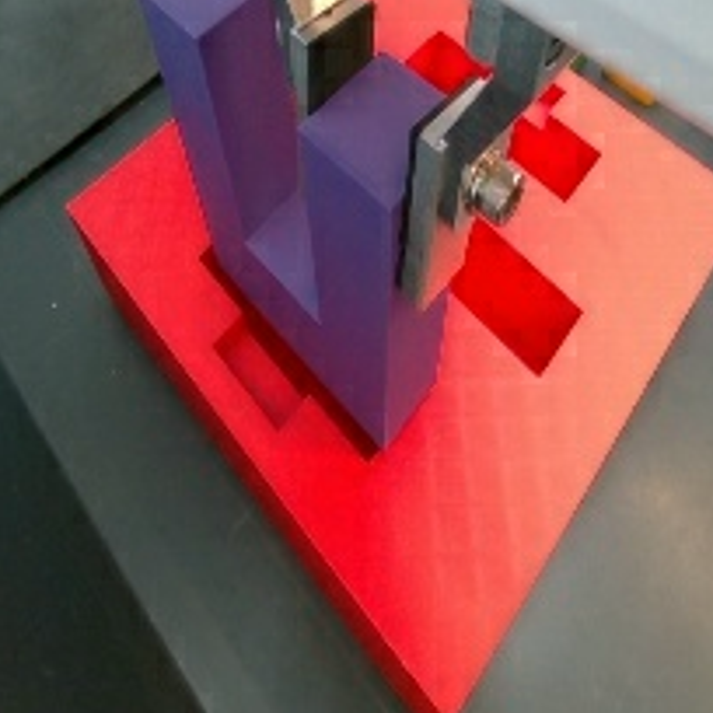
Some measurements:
Input: How far from the camera would you say the surface at (634, 676) is?
(A) 2374 mm
(B) 1089 mm
(C) 229 mm
(D) 500 mm
Output: (C)
Input: Which one is less deep in the scene, the surface at (326, 221) or the surface at (630, 452)?
(A) the surface at (630, 452)
(B) the surface at (326, 221)
Output: (B)
Input: How far does the surface at (47, 648) lie from the point of view of this shot?
(A) 78 mm
(B) 16 mm
(C) 36 mm
(D) 173 mm
Output: (D)
Input: What is the direct line distance between the surface at (557, 522) and the surface at (634, 676)?
(A) 75 mm
(B) 253 mm
(C) 138 mm
(D) 41 mm
Output: (A)
Input: Estimate how far from the lens the surface at (260, 54) is.
(A) 110 mm
(B) 255 mm
(C) 168 mm
Output: (C)
